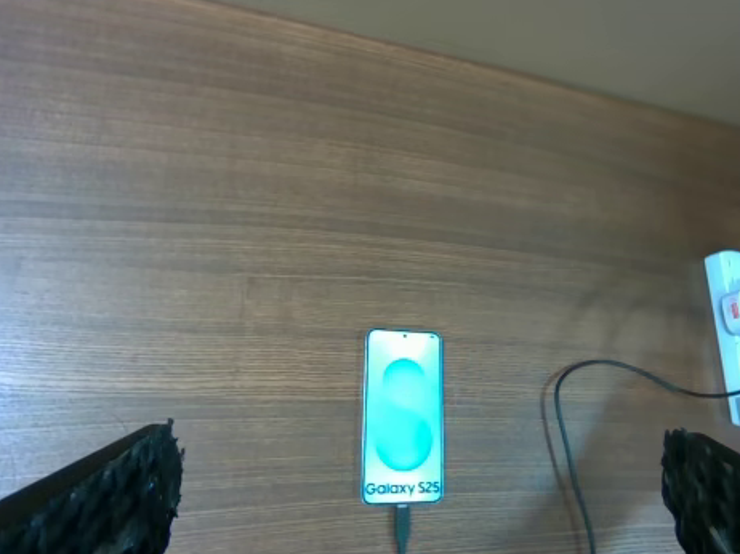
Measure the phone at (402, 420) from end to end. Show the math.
Real span ≈ 14.4 cm
Edges: (402, 332), (402, 503)
Span in pixels = 503 − 332 = 171 px
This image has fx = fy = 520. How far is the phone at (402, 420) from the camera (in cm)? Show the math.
Depth = focal length × real span ÷ span in pixels = 520 × 14.4 ÷ 171 = 43.8 cm
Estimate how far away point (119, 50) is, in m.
0.47
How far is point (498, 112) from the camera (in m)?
0.60
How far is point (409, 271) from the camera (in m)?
0.50
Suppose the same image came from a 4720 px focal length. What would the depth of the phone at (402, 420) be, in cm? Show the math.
Depth = focal length × real span ÷ span in pixels = 4720 × 14.4 ÷ 171 = 397.5 cm
